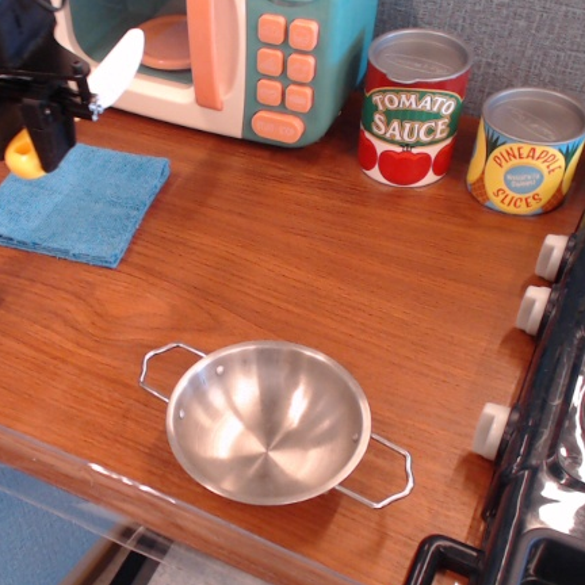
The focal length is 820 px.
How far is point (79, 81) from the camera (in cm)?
41.0
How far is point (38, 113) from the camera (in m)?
0.422
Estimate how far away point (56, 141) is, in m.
0.439
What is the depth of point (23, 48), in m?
0.414
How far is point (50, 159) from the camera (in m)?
0.450
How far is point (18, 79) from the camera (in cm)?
43.6
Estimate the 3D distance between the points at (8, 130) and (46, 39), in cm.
6.6
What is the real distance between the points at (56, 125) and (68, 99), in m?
0.017
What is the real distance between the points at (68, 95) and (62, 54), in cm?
2.0
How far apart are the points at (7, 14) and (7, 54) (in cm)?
1.9
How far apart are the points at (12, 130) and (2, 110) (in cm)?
1.6
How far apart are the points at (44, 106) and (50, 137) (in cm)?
2.0
